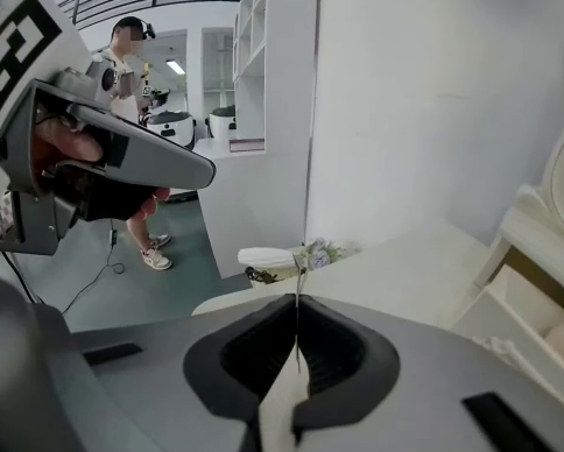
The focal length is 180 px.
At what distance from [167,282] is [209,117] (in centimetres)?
179.5

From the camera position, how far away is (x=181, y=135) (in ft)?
5.391

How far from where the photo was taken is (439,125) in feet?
0.862

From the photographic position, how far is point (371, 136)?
18.57 inches

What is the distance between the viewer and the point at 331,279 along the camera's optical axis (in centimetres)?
18.9

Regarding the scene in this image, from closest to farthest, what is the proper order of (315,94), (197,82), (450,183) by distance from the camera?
1. (450,183)
2. (315,94)
3. (197,82)

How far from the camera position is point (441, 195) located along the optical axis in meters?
0.305

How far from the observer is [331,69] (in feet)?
1.783

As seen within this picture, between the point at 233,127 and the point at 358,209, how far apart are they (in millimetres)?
1738

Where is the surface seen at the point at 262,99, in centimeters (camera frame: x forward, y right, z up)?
(117.0, -16.9, 97.5)

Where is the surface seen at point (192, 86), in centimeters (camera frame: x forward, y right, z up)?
(179.0, -121.7, 177.7)

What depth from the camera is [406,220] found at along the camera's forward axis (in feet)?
1.376

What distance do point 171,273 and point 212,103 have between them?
13.348ft

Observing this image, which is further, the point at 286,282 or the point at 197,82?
the point at 197,82

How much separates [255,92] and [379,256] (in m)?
1.442

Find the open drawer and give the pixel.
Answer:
(536, 334)

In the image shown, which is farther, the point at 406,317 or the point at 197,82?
the point at 197,82

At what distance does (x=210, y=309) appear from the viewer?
6.32 inches
